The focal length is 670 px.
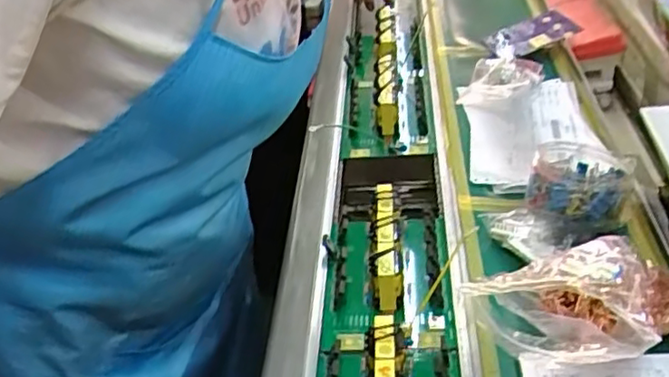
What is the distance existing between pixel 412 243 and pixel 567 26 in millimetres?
479

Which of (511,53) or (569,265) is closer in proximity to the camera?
(569,265)

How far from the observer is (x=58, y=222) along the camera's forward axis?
525 mm

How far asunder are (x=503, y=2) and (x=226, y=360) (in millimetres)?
682

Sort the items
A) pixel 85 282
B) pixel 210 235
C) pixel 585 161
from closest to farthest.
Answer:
pixel 85 282 < pixel 210 235 < pixel 585 161

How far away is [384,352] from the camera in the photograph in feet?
1.770

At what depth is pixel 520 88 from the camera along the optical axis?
2.927ft

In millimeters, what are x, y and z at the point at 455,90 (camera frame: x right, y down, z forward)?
(170, -138, 938)

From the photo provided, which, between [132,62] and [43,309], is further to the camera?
[43,309]

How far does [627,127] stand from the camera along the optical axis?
1.063 m

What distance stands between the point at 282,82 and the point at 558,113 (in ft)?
1.613

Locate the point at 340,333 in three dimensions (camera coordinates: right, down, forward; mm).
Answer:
(6, 135, 624)

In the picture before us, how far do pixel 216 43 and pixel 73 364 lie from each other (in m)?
0.360

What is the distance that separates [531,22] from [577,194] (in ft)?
1.503

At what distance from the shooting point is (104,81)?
46.5cm

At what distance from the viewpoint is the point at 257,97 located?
538 millimetres

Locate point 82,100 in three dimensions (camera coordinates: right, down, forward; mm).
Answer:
(-179, -63, 475)

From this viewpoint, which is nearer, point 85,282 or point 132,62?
point 132,62

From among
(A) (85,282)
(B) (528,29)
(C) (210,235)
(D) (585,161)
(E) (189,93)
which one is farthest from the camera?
(B) (528,29)

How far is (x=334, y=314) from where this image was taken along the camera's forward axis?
0.642 m

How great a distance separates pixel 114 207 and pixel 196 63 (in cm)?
14.1

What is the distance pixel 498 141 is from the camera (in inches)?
33.02

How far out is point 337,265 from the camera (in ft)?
2.222
